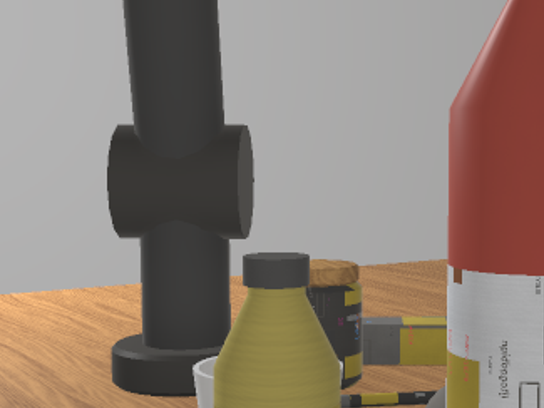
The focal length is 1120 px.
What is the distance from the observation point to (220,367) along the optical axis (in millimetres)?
501

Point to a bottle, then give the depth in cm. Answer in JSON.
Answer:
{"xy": [533, 271], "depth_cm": 51.2}

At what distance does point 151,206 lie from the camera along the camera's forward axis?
0.95 m

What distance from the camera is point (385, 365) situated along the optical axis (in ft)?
3.44

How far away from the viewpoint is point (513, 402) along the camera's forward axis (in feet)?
1.70

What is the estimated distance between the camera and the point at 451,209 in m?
0.55

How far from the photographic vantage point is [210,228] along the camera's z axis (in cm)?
95.6
